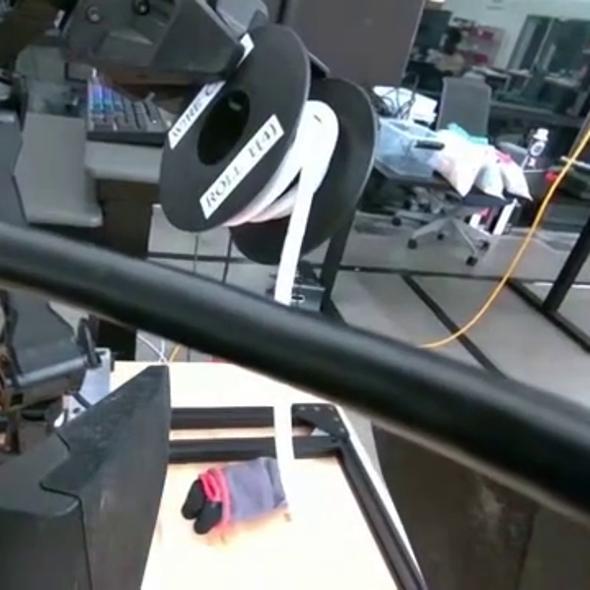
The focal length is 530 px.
Roughly how long would you say the black disc at (207, 186) is? -> 6.5 centimetres
Find the depth of the black disc at (207, 186). -> 16.5 centimetres
